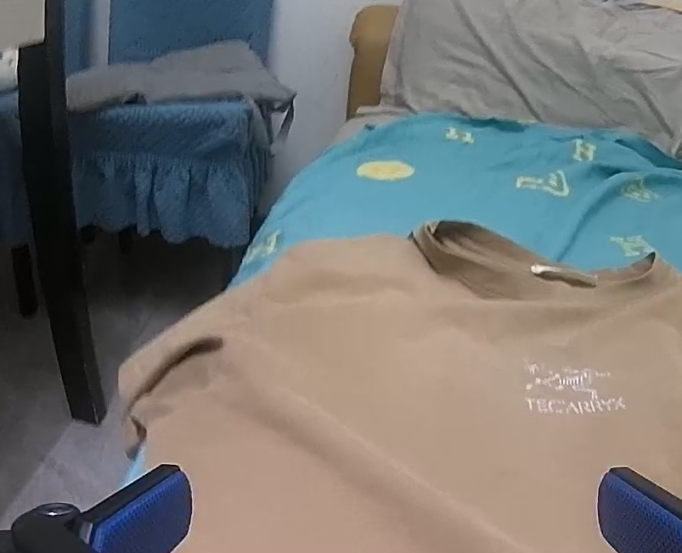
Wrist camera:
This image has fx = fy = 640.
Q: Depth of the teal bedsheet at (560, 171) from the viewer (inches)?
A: Maybe 30.8 inches.
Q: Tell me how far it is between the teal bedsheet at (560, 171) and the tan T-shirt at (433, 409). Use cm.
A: I get 52.8 centimetres.
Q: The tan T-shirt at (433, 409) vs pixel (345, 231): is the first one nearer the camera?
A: yes
